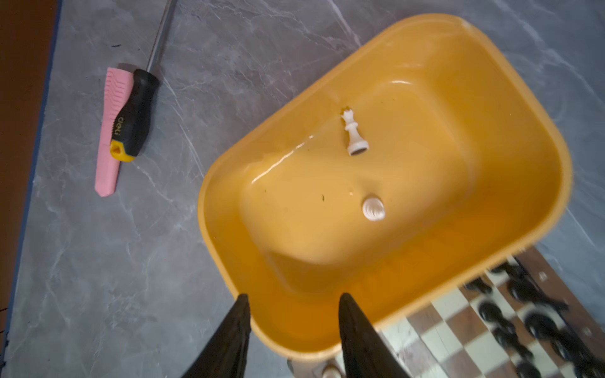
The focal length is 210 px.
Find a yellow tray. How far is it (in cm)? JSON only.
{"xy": [510, 108], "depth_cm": 14.6}
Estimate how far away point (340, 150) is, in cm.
21.5
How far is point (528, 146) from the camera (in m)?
0.147
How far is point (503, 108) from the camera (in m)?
0.150
